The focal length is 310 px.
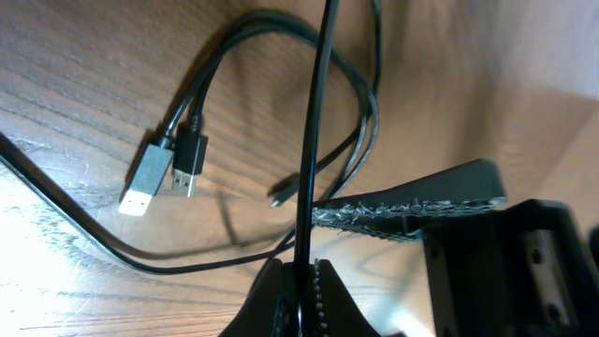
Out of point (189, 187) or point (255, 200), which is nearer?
point (189, 187)

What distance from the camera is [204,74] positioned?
5.90 inches

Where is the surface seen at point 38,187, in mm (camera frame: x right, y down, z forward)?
(-114, 8, 130)

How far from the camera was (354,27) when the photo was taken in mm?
196

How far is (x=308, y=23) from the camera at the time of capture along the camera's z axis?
0.573 ft

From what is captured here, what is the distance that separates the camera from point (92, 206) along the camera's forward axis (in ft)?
0.482

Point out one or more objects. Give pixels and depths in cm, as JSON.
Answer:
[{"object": "plugs", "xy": [161, 171], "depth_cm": 15.2}]

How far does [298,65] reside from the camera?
184 mm

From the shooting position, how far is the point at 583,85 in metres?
0.650

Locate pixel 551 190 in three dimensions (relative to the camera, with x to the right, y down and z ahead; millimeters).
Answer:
(688, 60, 828)

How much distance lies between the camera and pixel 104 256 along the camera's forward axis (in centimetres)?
16.2

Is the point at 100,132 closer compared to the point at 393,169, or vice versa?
the point at 100,132

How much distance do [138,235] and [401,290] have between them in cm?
45.4

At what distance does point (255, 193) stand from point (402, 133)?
0.525 ft

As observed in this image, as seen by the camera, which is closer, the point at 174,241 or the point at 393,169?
the point at 174,241

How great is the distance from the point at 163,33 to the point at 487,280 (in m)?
0.181

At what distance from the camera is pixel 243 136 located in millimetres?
182

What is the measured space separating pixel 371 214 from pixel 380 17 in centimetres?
14.2
